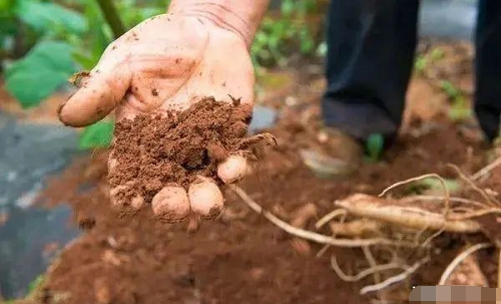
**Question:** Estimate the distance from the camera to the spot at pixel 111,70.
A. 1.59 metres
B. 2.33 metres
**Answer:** A. 1.59 metres

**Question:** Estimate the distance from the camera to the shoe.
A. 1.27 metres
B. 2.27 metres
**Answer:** B. 2.27 metres

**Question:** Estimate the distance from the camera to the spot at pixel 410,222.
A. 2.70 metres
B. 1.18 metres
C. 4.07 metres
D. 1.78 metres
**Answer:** D. 1.78 metres

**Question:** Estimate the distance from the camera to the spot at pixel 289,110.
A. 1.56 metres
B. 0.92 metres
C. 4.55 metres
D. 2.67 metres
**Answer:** D. 2.67 metres

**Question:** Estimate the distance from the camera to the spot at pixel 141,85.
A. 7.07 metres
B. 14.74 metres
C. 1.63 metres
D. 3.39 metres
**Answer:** C. 1.63 metres

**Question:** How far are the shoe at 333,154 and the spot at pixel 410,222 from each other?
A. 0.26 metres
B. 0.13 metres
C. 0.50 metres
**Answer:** C. 0.50 metres

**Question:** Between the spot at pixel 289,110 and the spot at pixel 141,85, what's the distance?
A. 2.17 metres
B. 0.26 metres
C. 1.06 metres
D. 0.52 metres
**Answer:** C. 1.06 metres

